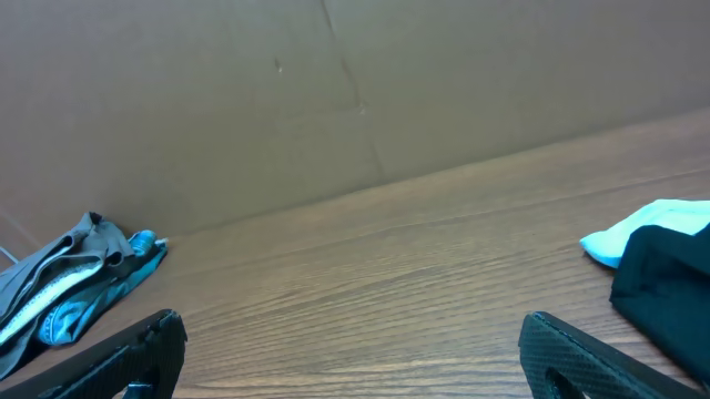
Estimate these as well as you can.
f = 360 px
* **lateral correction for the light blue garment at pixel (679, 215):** Right: 29.9 cm.
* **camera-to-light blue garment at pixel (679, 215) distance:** 32.7 cm.
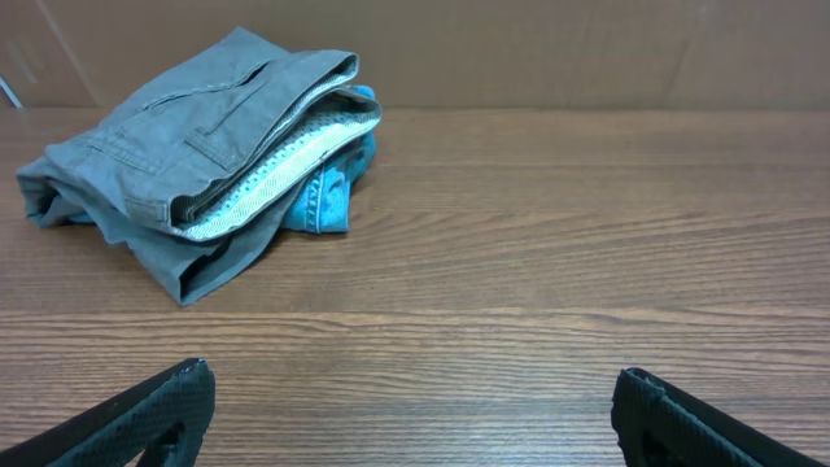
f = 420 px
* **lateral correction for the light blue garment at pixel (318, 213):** Left: 8.5 cm.
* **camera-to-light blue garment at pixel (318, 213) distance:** 36.3 cm.
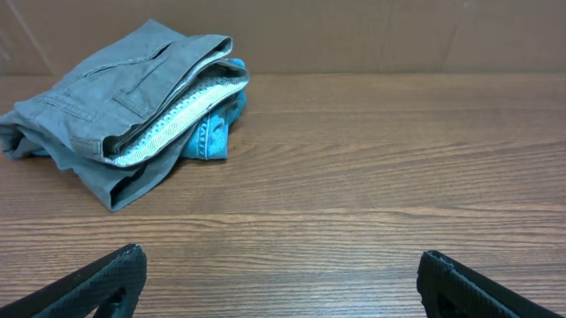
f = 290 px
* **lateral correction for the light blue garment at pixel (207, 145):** Left: 9.7 cm.
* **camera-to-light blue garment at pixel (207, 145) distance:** 36.1 cm.
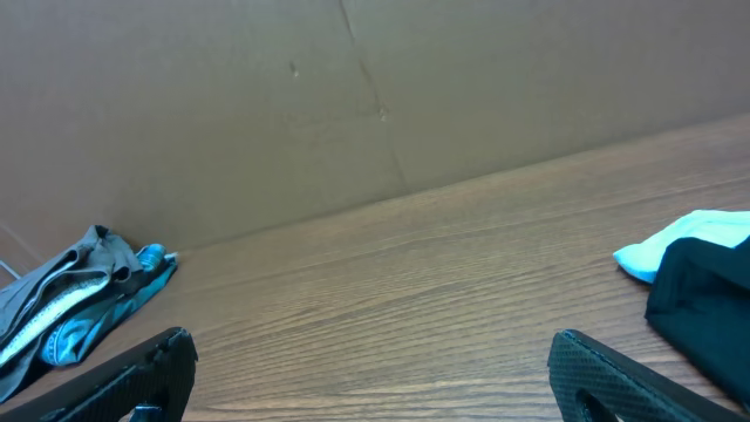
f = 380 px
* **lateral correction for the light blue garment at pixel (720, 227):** Right: 30.0 cm.
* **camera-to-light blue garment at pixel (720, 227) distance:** 32.5 cm.
